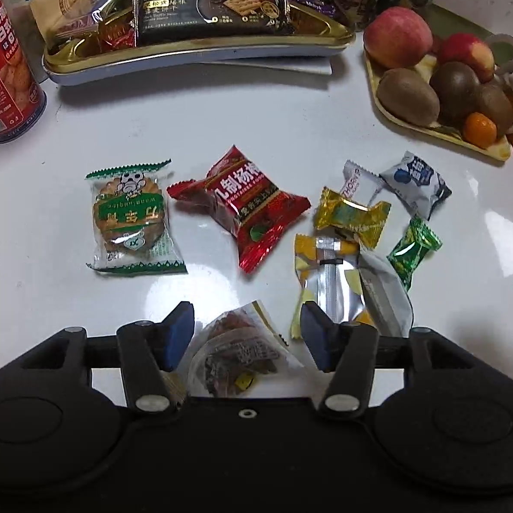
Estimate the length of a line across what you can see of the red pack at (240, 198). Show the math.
True size ≈ 6.3 cm
Edge pixels: (210, 168), (279, 238)
Apparent size = sqrt((279 - 210)^2 + (238 - 168)^2) = 98 px
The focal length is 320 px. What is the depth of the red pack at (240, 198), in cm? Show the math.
Depth = focal length * true size / apparent size = 320 * 6.3 / 98 = 20.6 cm
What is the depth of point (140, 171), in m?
0.214
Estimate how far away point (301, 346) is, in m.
0.195
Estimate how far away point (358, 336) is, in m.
0.091
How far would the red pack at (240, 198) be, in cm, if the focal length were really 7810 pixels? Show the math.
Depth = focal length * true size / apparent size = 7810 * 6.3 / 98 = 502.1 cm
